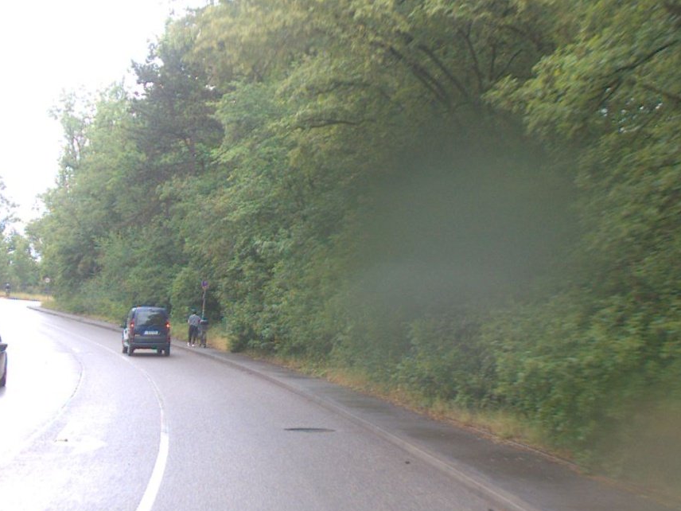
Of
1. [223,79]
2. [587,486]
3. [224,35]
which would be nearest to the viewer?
[587,486]

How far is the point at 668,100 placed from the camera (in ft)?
51.3

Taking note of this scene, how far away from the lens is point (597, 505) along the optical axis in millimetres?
10962

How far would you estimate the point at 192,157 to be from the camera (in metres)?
64.6

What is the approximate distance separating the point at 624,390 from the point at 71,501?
557 cm

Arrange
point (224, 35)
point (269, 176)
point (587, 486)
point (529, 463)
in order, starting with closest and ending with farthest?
point (587, 486)
point (529, 463)
point (224, 35)
point (269, 176)

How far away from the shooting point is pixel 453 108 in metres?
23.6

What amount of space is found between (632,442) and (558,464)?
189 centimetres

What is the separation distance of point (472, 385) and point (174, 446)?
6.11m

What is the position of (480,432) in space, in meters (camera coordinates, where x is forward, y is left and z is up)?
(18.57, -2.02, -2.45)

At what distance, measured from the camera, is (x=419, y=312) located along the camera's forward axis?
93.3ft

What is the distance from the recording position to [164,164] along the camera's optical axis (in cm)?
7344

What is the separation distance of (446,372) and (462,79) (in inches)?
188

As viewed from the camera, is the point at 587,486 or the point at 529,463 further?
the point at 529,463

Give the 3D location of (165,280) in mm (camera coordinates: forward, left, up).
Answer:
(72469, 9860, -1368)

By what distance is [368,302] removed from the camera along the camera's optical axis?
2750 cm

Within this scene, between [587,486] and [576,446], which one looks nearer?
[587,486]

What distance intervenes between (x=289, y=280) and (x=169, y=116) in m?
25.8

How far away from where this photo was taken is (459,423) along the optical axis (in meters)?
20.0

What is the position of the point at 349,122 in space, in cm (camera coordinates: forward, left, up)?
(2507, -18, 243)

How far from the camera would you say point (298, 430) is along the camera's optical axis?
784 inches

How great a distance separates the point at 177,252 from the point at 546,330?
2447 inches

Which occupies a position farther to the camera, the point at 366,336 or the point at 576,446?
the point at 366,336
